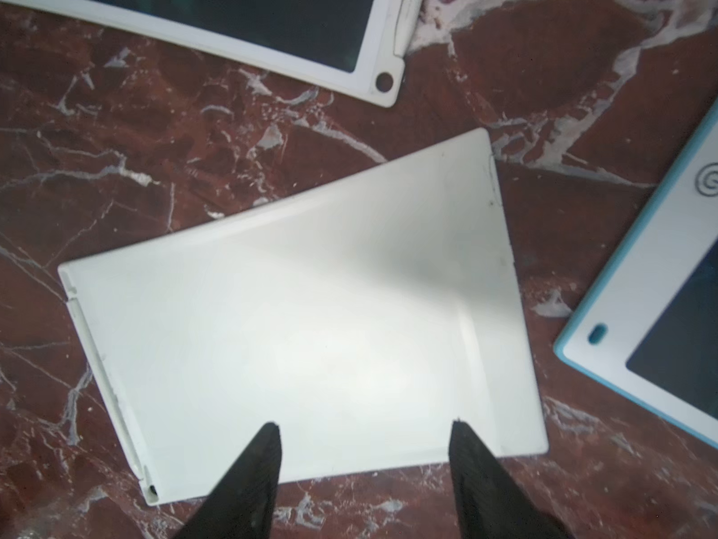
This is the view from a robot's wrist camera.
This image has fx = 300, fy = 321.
distance camera the white-framed tablet @ <683, 330>
Options: 14 cm | 6 cm | 1 cm | 3 cm
14 cm
Left of the end effector or right of it, where's the white-framed tablet @ <683, 330>?
Options: right | left
right
